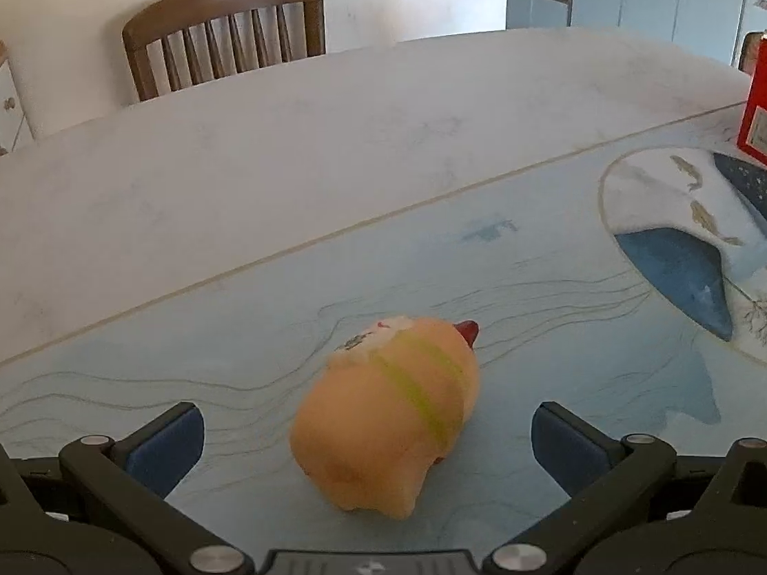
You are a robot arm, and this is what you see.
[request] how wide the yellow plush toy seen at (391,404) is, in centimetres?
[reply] Roughly 4.7 cm.
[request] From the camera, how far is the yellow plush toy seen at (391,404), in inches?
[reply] Roughly 5.8 in.
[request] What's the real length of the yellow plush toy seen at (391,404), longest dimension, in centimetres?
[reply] Roughly 7.2 cm.
